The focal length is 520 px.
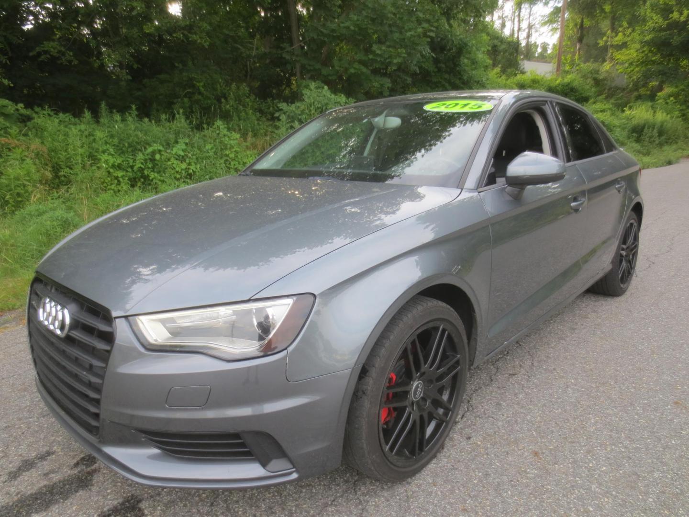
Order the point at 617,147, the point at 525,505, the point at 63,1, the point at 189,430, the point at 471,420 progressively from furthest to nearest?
the point at 63,1 → the point at 617,147 → the point at 471,420 → the point at 525,505 → the point at 189,430

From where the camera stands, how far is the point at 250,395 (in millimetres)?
1572

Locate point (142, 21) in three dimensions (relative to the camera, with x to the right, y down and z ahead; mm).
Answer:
(-3924, -4593, 10023)

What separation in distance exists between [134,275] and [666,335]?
3389 mm

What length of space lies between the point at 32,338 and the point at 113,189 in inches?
199

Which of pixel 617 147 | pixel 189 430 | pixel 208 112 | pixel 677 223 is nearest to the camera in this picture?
pixel 189 430

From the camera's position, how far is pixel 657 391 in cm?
279

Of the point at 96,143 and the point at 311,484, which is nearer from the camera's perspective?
the point at 311,484

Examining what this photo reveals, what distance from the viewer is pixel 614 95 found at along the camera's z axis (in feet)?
91.2

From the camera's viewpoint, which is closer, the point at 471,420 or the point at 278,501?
the point at 278,501

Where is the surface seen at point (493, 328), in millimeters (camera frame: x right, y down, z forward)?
(726, 339, 2516)

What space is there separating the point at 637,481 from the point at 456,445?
0.72 metres

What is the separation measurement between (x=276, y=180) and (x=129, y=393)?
1550 mm

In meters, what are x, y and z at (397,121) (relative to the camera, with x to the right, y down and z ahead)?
(0.31, -0.80, 3.00)

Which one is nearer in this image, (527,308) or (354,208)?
(354,208)

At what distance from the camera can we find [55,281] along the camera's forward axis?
1.94 metres

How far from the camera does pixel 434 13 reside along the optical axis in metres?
12.4

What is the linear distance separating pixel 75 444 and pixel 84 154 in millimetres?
5649

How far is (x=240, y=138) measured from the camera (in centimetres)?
958

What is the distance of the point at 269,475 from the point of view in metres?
1.64

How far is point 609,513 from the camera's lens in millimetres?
1910

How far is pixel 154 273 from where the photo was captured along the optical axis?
1.77 metres

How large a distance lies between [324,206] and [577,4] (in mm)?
48786
